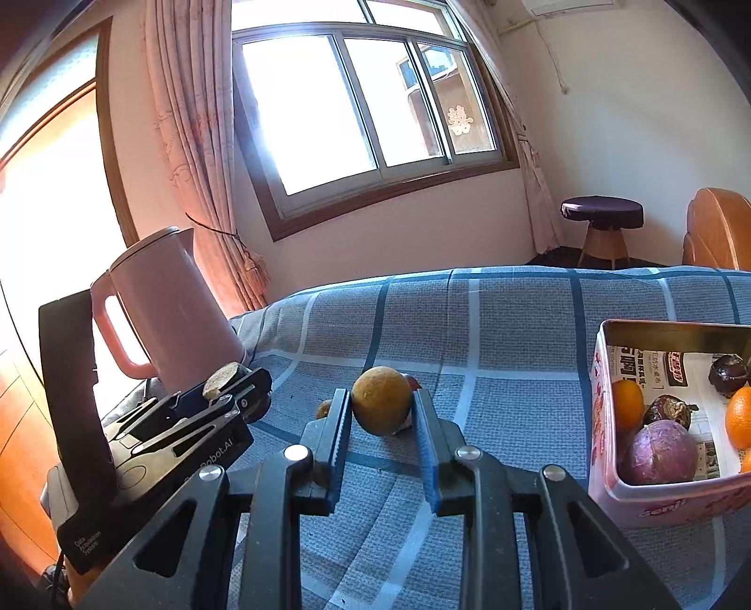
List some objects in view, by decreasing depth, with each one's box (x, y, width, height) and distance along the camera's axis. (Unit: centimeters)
1. round purple stool: [561, 196, 83, 73], 123.3 cm
2. pink electric kettle: [91, 227, 154, 166], 27.6 cm

